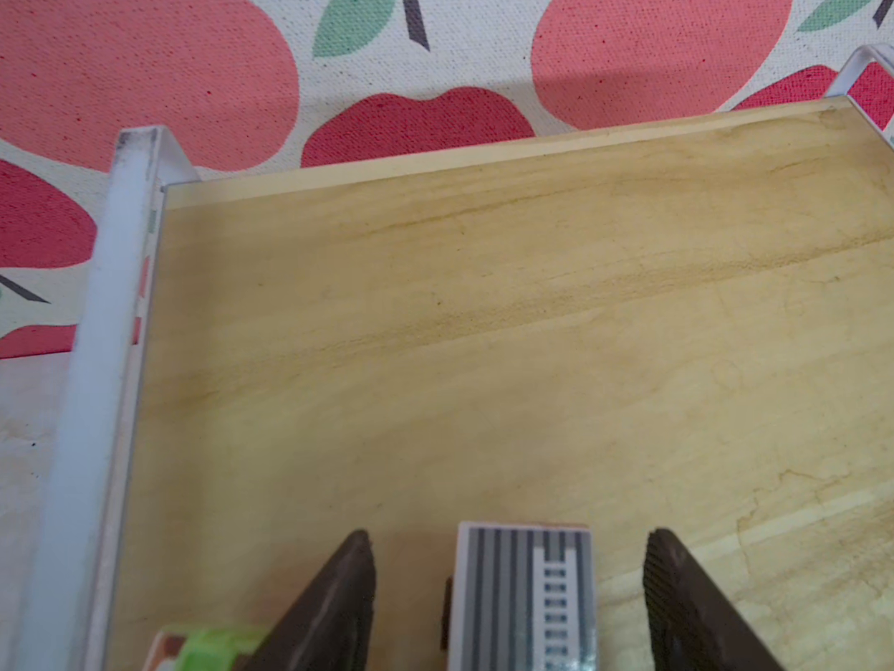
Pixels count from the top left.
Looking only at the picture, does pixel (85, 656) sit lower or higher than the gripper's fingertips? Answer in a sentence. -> Pixel (85, 656) is lower in the picture.
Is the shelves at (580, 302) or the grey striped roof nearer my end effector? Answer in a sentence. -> I'd say the grey striped roof.
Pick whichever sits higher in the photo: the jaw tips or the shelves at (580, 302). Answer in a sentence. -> In the photo, the shelves at (580, 302) appears higher than the jaw tips.
